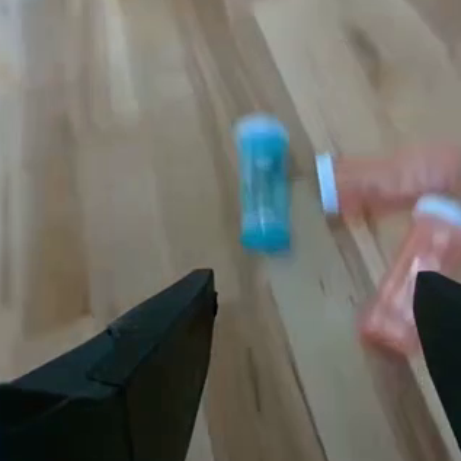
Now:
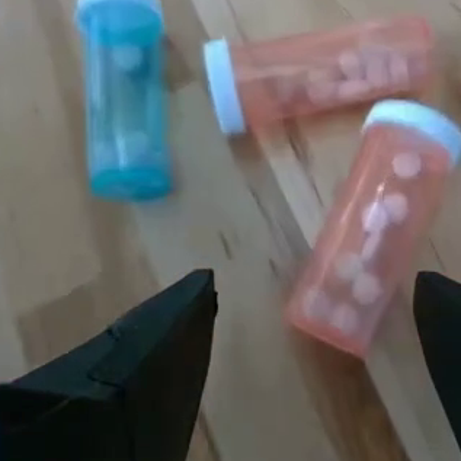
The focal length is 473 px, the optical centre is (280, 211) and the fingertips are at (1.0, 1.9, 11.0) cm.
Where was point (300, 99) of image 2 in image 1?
[374, 193]
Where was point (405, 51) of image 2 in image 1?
[441, 167]
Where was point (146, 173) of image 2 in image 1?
[274, 236]
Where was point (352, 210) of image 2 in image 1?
[403, 264]
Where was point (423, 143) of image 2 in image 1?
[451, 224]
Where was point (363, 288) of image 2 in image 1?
[410, 314]
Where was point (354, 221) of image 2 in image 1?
[404, 272]
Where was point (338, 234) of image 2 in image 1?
[393, 279]
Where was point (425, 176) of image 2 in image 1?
[451, 245]
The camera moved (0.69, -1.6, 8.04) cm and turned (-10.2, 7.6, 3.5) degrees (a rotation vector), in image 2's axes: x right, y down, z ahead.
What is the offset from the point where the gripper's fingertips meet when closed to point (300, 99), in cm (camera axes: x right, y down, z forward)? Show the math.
Match in image 1: (374, 193)
Lens distortion: small
Corrected for the turn = (374, 193) rotated by (10.2, -7.6, -3.5) degrees = (308, 104)
Disparity in x = 308 - 300 = 8 px, too small to triangulate
Depth by eye ≈ 13.9 cm
Right of the camera = (x - centre x) × depth / focal length = (300 - 280) × 13.9 / 473 = 0.6 cm
Down from the camera = (y - centre y) × depth / focal length = (99 - 211) × 13.9 / 473 = -3.3 cm
Offset = (right, down, depth) - fingertips = (0.6, -3.3, 13.9) - (1.0, 1.9, 11.0) = (-0.4, -5.2, 2.9) cm
Between the fingers? no
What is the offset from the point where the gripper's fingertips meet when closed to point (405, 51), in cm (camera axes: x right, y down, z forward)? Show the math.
Match in image 1: (441, 167)
Lens distortion: small
Corrected for the turn = (441, 167) rotated by (10.2, -7.6, -3.5) degrees = (372, 75)
Disparity in x = 372 - 405 = -33 px
Pixels from centre = 372 - 280 = 92 px
Depth = (focal length × move right - pixels from centre × move ahead) / disparity = (473 × 0.69 - 92 × 8.04) / (-33) = (326.37 - 739.68) / (-33) = -413.31 / (-33) = 12.5 cm
Right of the camera = (x - centre x) × depth / focal length = (405 - 280) × 12.5 / 473 = 3.3 cm
Down from the camera = (y - centre y) × depth / focal length = (51 - 211) × 12.5 / 473 = -4.2 cm
Offset = (right, down, depth) - fingertips = (3.3, -4.2, 12.5) - (1.0, 1.9, 11.0) = (2.3, -6.1, 1.5) cm
Between the fingers? no
